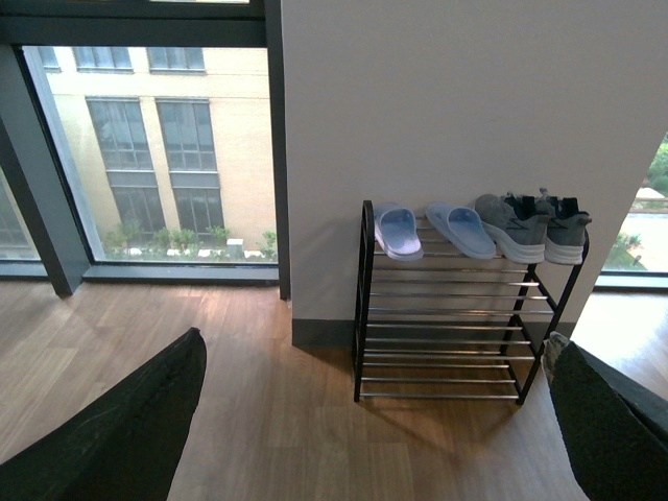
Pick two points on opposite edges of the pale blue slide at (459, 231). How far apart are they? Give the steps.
Real size ≈ 8.2 cm
Edges: (451, 241), (476, 214)
Apparent size = √((476 - 451)² + (241 - 214)²) = 37 px
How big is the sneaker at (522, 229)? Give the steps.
Real size ≈ 12.1 cm
Edges: (482, 225), (544, 232)
Apparent size = √((544 - 482)² + (232 - 225)²) = 62 px
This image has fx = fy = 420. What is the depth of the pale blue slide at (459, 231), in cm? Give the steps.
Depth = focal length · real size / apparent size = 420 · 8.2 / 37 = 93.1 cm
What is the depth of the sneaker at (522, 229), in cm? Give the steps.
Depth = focal length · real size / apparent size = 420 · 12.1 / 62 = 82.0 cm
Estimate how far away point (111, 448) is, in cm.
6.5
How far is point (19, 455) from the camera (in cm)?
6.1
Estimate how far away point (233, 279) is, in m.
1.575
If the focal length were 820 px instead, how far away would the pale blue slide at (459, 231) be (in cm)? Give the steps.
Depth = focal length · real size / apparent size = 820 · 8.2 / 37 = 181.7 cm
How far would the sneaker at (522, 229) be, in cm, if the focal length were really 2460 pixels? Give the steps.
Depth = focal length · real size / apparent size = 2460 · 12.1 / 62 = 480.1 cm
